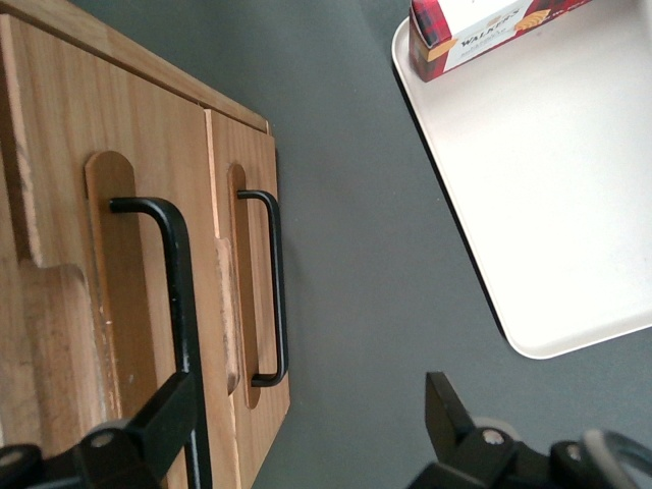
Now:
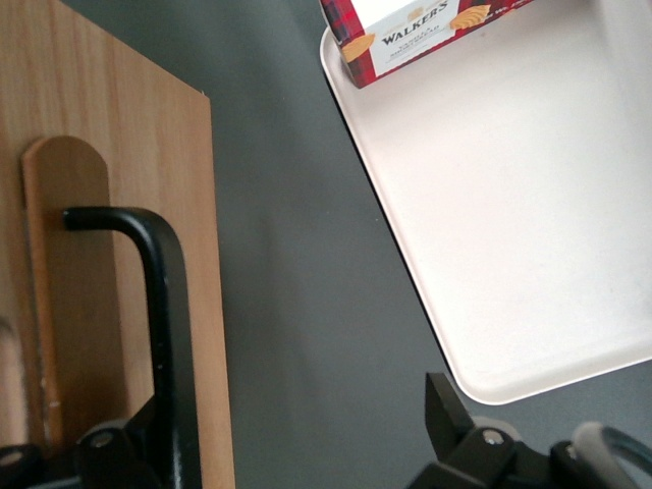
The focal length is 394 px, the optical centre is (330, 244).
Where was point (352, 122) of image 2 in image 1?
[420, 113]
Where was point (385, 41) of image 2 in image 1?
[463, 43]
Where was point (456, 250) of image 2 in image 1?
[509, 225]
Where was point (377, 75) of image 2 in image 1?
[444, 71]
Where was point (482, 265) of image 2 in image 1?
[531, 238]
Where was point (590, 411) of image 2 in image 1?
[622, 363]
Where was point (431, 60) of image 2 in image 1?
[491, 57]
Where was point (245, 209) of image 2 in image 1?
[318, 190]
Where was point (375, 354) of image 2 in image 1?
[434, 317]
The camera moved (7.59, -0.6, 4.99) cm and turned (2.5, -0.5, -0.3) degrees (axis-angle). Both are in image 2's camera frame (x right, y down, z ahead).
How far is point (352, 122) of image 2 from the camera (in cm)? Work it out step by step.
Same point in image 1: (420, 113)
Lens distortion: small
Without the rotation = (420, 113) rotated by (-2.5, 0.5, 0.3) degrees = (423, 132)
Parallax in x = 423 − 352 = 71 px
Pixels from centre = 423 − 330 = 93 px
Depth = (focal length × move right − pixels from centre × move ahead) / parallax = (394 × 7.59 − 93 × 4.99) / 71 = (2990.46 − 464.07) / 71 = 2526.39 / 71 = 35.6 cm
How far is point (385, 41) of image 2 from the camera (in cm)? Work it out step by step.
Same point in image 1: (463, 43)
Lens distortion: small
Without the rotation = (463, 43) rotated by (-2.5, 0.5, 0.3) degrees = (465, 64)
Parallax in x = 465 − 385 = 80 px
Pixels from centre = 465 − 330 = 135 px
Depth = (focal length × move right − pixels from centre × move ahead) / parallax = (394 × 7.59 − 135 × 4.99) / 80 = (2990.46 − 673.65) / 80 = 2316.81 / 80 = 29.0 cm
